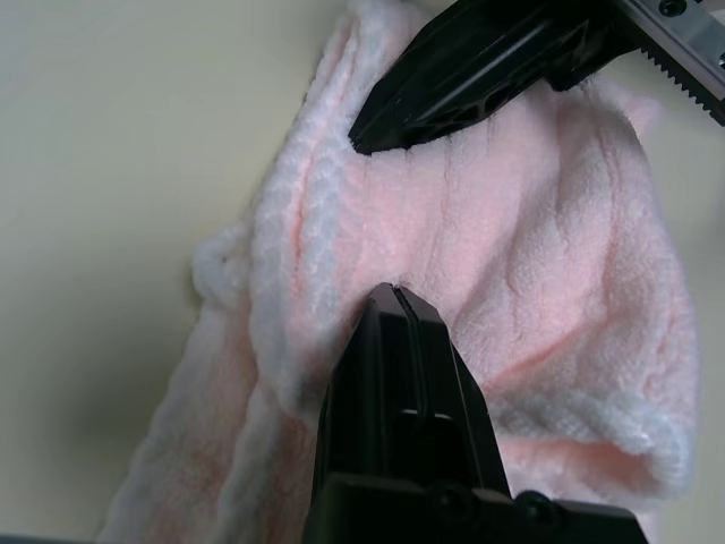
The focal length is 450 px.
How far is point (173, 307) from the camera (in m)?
0.144
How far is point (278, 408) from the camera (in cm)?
12.0
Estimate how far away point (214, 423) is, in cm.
12.1
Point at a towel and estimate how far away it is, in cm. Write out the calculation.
Location: (543, 285)
Edge pixels: (193, 272), (683, 272)
Size in pixels = 683 − 193 = 490 px
Actual size ≈ 15.3 cm
Depth = focal length × actual size ÷ size in pixels = 450 × 15.3 ÷ 490 = 14.1 cm
